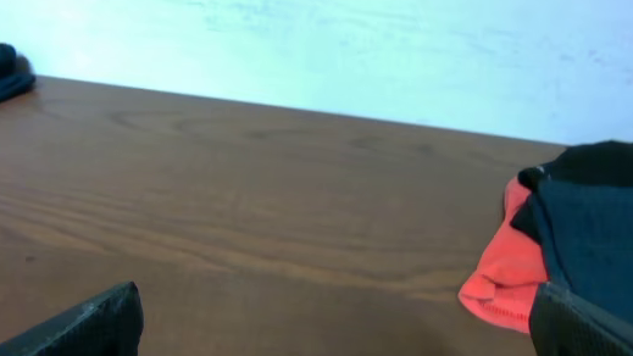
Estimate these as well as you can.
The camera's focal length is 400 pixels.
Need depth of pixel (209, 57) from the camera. ~579mm.
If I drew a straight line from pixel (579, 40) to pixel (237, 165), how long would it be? ~465mm.
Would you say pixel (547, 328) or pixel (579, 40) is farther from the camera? Pixel (579, 40).
